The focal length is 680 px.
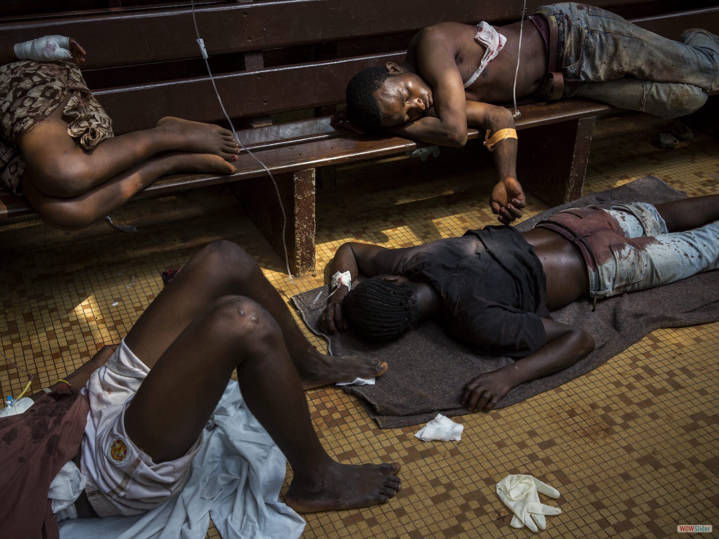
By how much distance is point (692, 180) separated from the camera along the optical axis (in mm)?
4086

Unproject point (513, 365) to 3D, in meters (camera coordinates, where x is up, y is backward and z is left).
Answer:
(-0.37, -2.59, -0.59)

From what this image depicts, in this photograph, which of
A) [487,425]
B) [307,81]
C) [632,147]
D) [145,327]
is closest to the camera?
[145,327]

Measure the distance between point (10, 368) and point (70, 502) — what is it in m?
1.17

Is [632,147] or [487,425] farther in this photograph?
[632,147]

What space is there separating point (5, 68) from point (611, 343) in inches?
108

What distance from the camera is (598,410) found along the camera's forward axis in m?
2.54

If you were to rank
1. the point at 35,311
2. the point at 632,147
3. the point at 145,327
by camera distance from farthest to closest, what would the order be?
the point at 632,147
the point at 35,311
the point at 145,327

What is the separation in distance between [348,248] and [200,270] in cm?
116

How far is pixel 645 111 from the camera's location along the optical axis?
153 inches

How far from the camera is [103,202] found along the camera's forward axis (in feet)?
8.98

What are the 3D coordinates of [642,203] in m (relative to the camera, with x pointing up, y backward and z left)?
(0.32, -3.26, -1.36)

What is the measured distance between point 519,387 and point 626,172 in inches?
85.3

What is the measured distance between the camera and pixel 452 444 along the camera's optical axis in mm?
2416

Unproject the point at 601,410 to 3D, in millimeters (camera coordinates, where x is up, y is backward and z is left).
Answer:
(-530, -2543, -906)

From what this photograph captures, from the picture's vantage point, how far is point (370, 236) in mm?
3611

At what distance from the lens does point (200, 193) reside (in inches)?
158

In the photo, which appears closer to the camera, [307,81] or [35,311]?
[35,311]

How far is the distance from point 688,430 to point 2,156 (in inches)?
112

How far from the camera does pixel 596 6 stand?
13.1 feet

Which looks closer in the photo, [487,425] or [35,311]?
[487,425]

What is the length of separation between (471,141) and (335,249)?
156 centimetres

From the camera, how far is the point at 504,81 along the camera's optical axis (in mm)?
3650
